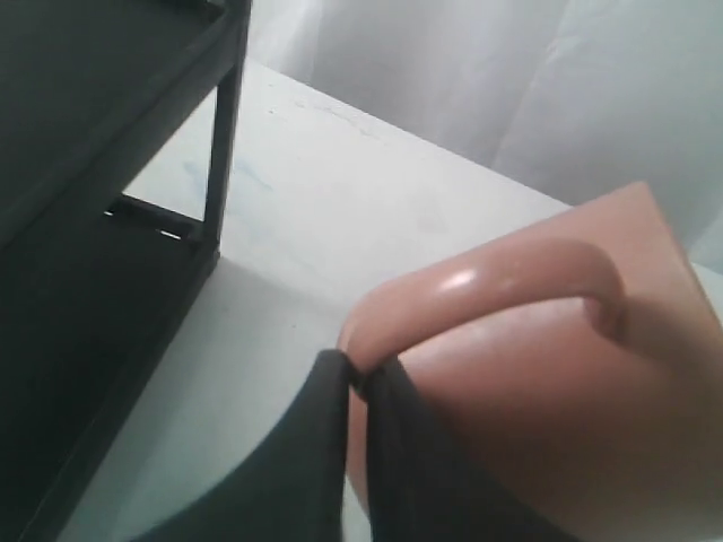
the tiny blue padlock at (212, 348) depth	Not visible
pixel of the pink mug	(564, 373)
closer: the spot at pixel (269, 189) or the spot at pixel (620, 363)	The spot at pixel (620, 363)
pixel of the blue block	Not visible
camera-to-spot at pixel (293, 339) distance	36.6 centimeters
